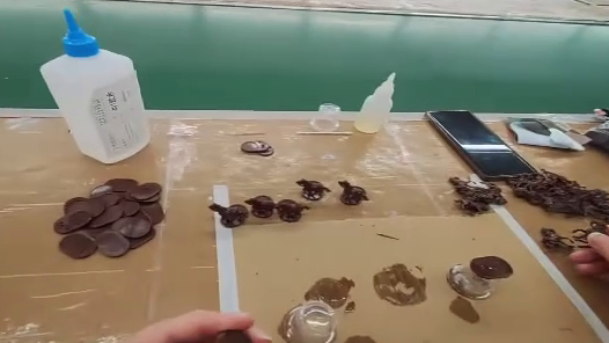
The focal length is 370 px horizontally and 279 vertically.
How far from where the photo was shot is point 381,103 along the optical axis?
18.60 inches

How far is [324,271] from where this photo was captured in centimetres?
33.9

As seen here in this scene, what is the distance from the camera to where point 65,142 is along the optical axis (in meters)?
0.426

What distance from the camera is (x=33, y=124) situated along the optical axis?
437 mm

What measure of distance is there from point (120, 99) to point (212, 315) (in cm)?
27.3

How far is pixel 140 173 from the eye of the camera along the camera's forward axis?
39.8 cm

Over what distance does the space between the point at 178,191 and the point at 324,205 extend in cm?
15.8

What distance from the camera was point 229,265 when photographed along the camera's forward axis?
0.332 metres

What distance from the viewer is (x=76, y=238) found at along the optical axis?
324 mm

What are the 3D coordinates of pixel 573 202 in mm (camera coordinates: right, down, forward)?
(307, 44, 459)

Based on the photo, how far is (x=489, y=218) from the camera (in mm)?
422

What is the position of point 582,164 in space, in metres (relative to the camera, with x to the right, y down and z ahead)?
(0.374, -0.017, 0.533)

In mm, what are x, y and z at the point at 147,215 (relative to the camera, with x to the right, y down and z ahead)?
(-153, 55, 351)

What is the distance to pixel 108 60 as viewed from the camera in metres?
0.309
